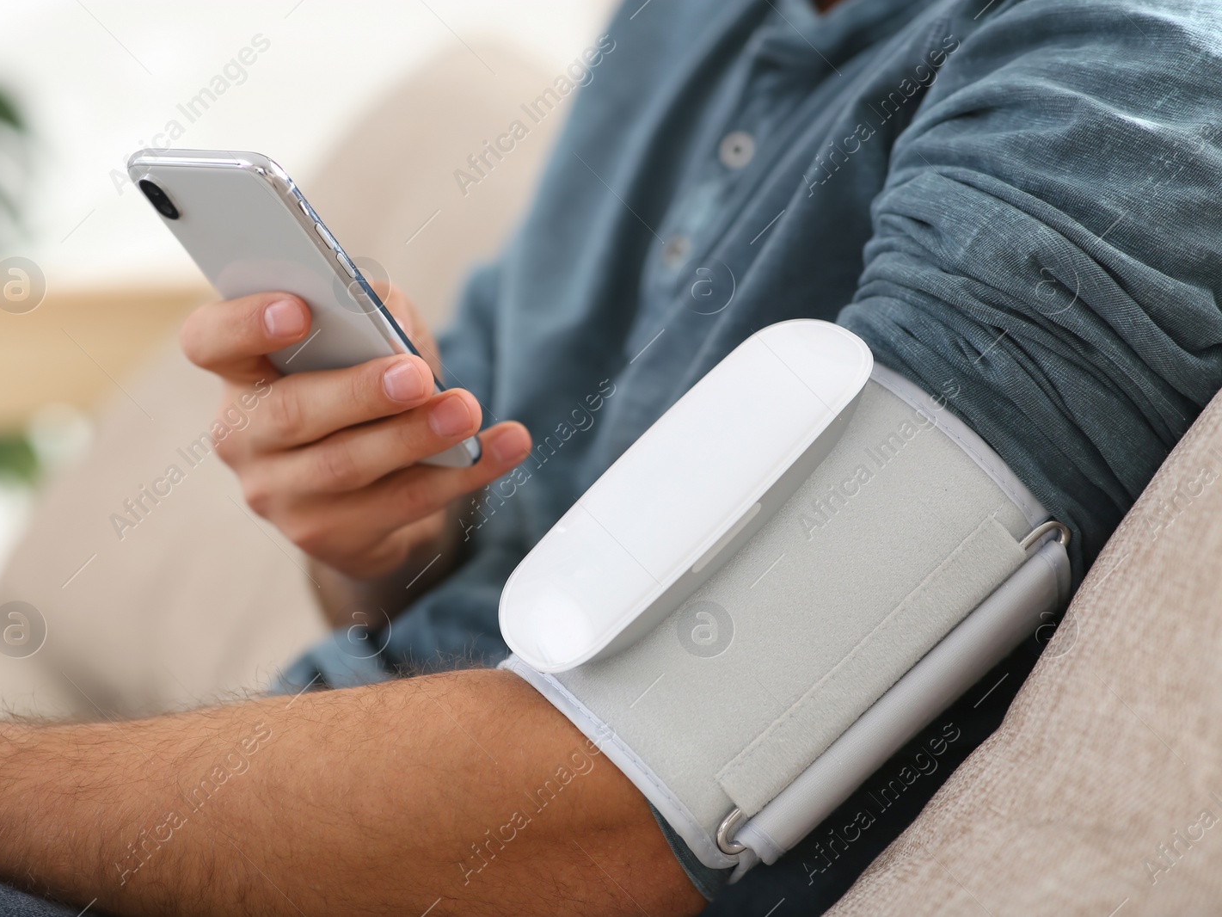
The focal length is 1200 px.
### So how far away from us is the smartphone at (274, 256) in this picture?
Approx. 0.386 metres

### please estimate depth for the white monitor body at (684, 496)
Approx. 0.320 metres

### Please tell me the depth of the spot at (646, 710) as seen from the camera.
Approx. 0.325 metres

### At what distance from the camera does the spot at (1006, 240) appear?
Approx. 0.319 metres

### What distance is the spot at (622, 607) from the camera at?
Approx. 0.317 metres

